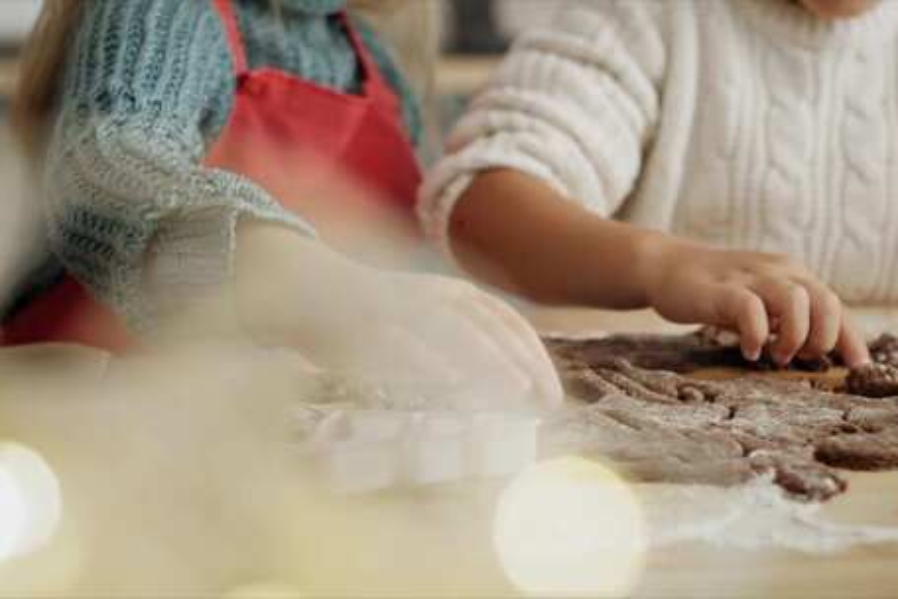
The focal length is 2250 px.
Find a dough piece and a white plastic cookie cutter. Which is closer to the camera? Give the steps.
Dough piece: pixel (763, 420), depth ≈ 102.9 cm
White plastic cookie cutter: pixel (414, 446), depth ≈ 91.8 cm
Compare the depths: 91.8 < 102.9
Answer: white plastic cookie cutter
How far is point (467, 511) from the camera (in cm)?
89.2
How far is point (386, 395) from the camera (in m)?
1.053
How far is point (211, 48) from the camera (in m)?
1.418
